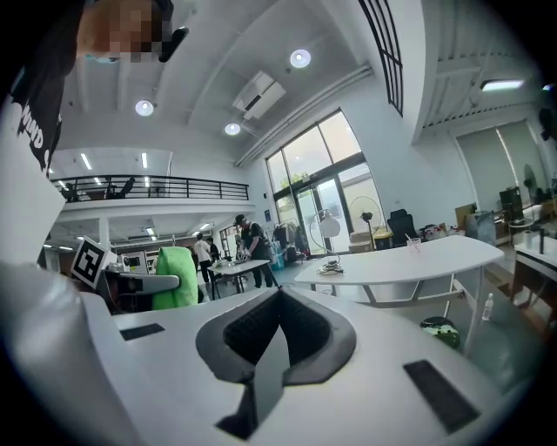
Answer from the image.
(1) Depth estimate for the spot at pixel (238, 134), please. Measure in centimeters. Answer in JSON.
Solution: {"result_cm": 527.7}
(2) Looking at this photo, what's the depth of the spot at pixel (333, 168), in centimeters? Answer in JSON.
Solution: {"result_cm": 369.4}
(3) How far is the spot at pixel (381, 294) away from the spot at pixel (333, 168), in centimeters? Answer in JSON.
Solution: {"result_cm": 349.8}
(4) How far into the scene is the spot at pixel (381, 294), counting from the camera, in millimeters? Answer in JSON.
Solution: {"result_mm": 1387}
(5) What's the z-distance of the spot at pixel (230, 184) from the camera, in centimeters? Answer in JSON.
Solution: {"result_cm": 538.2}
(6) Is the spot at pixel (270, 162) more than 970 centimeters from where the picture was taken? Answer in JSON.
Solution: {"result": false}
